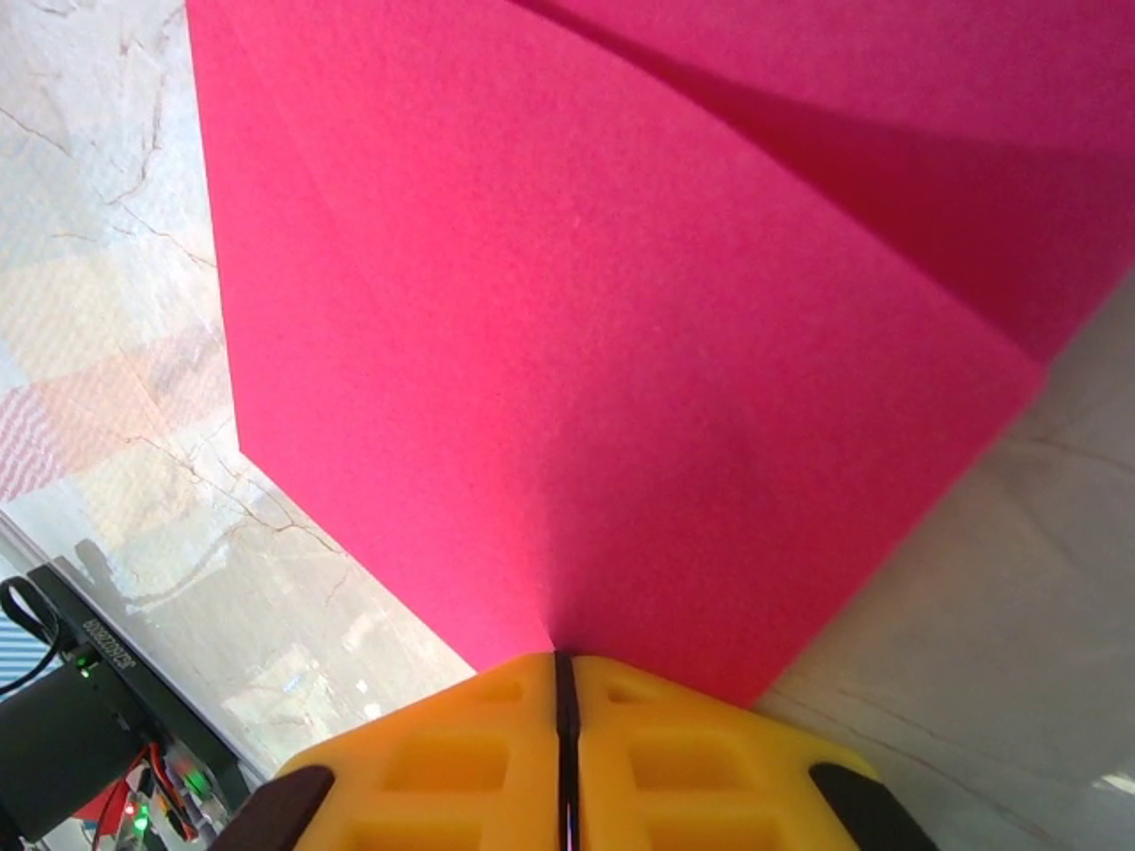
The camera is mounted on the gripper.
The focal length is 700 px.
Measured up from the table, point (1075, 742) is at 0.0 centimeters.
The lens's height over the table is 4.9 centimeters.
